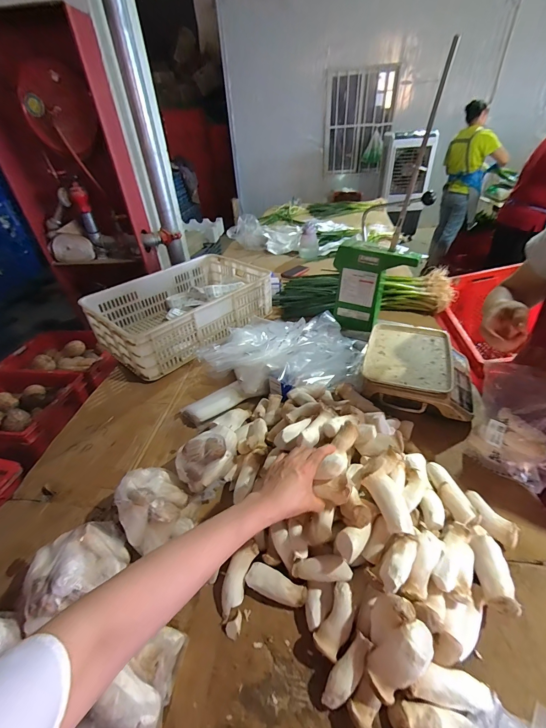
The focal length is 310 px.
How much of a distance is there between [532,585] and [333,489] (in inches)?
13.83

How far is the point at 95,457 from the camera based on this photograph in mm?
749

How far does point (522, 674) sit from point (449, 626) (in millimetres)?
112

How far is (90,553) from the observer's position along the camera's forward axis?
20.42 inches

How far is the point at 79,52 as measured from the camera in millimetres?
1451

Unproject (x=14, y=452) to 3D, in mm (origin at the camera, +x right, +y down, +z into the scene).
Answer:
(-1070, 365, 1280)

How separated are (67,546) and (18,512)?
275 millimetres

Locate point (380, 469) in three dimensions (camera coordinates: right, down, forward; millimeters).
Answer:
(170, 167, 490)

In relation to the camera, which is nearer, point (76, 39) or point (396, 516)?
point (396, 516)

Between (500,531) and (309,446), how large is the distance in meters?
0.35

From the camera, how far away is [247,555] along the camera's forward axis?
51.4 centimetres

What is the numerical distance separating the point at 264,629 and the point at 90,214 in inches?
89.97

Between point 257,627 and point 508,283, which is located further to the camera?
point 508,283

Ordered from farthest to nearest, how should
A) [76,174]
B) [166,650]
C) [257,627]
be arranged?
1. [76,174]
2. [257,627]
3. [166,650]

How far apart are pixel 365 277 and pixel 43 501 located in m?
1.02

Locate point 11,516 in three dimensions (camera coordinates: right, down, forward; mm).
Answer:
(-547, 320, 648)

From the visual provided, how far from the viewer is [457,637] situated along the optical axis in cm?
41.3

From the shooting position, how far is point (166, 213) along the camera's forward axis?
6.553 ft

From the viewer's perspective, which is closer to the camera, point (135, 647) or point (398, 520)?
point (135, 647)

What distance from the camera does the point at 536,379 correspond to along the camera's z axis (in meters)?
0.63

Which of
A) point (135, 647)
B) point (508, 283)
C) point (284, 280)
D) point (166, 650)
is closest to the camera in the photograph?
point (135, 647)

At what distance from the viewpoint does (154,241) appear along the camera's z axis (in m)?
2.02

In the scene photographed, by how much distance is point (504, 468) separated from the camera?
617mm
